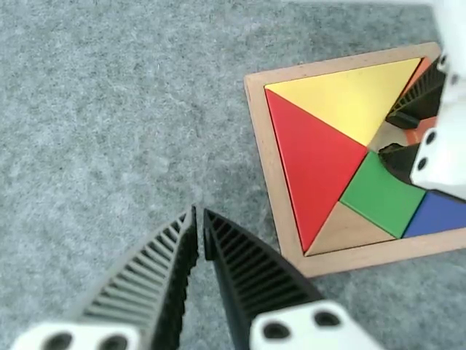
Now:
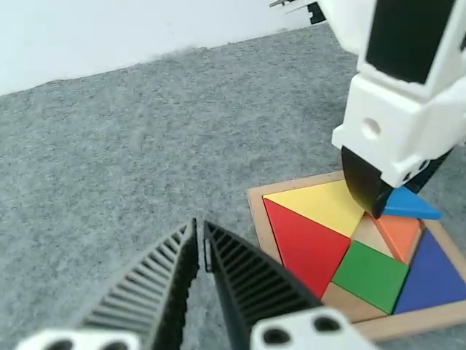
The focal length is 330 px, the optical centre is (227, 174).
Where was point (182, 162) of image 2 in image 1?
[154, 30]
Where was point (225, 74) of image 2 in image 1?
out of view
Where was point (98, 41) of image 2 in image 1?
out of view
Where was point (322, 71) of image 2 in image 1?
out of view
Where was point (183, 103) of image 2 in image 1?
out of view
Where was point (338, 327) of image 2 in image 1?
on the gripper
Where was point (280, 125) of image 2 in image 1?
out of view
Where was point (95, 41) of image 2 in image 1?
out of view
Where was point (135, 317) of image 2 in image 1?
on the gripper
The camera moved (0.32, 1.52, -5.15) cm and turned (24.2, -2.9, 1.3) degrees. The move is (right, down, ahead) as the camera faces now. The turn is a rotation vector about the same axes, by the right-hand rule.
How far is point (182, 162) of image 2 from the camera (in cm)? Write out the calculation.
In image 1: (154, 30)
Lens distortion: small
Corrected for the turn = (154, 30) rotated by (-24.2, 2.9, -1.3) degrees = (175, 180)
Parallax in y = 180 − 162 = 18 px
Pixels from centre = 180 − 174 = 6 px
Depth = (focal length × move down − pixels from centre × move ahead) ÷ parallax = (330 × 1.52 − 6 × (-5.15)) ÷ 18 = (501.6 − (-30.9)) ÷ 18 = 532.5 ÷ 18 = 29.6 cm
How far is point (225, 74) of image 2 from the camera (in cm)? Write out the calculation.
In image 1: out of view, so can't triangulate
Estimated depth ≈ 35.4 cm
